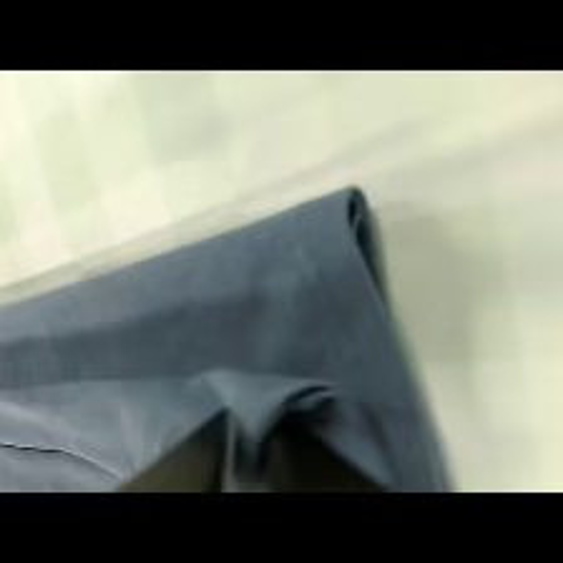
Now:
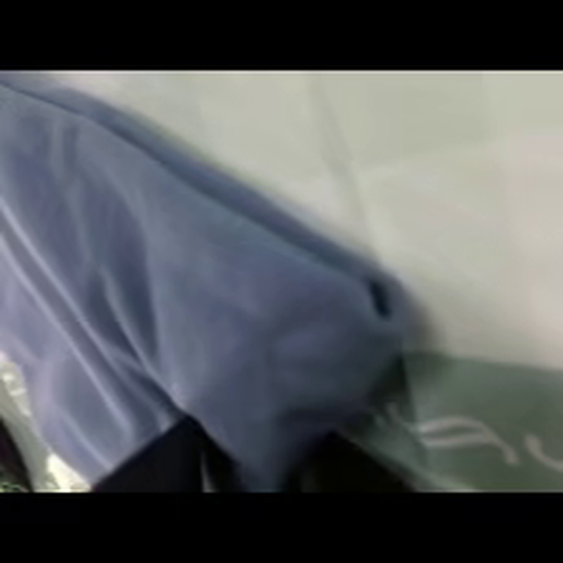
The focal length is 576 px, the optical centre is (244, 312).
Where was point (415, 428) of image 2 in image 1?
out of view
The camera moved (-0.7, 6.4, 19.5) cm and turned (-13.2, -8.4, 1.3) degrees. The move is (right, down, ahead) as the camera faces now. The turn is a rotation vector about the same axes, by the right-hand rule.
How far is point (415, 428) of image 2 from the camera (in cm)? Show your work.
Match in image 1: out of view, so can't triangulate
Depth ≈ 12.6 cm
